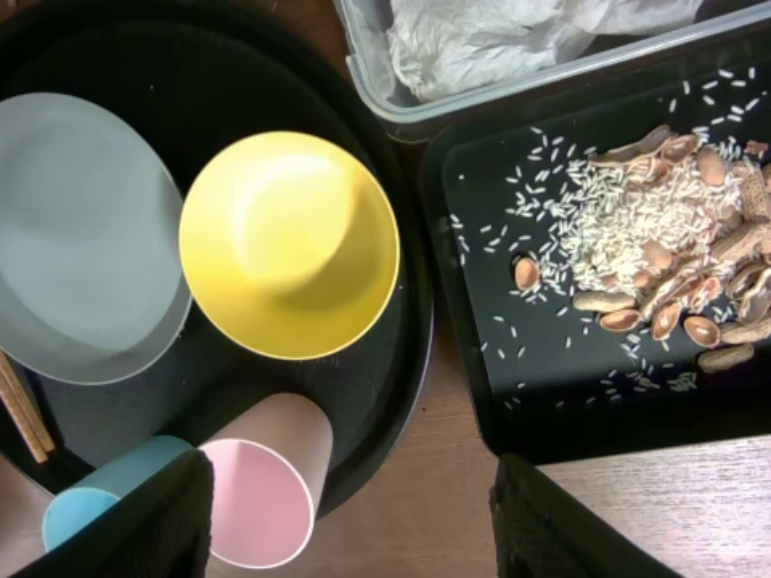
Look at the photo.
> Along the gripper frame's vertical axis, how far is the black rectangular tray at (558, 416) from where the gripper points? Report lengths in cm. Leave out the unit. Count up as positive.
-12.8
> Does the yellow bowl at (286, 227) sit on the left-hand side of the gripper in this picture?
Yes.
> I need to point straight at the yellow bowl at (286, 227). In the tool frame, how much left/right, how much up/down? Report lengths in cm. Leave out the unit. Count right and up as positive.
(-3.9, -2.6)
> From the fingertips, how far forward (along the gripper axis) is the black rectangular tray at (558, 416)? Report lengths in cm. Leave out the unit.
18.0
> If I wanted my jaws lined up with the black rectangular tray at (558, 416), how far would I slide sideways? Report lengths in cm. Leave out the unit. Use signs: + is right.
12.4
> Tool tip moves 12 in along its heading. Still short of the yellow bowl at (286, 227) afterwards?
No.
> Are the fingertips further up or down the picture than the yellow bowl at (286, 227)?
Down.
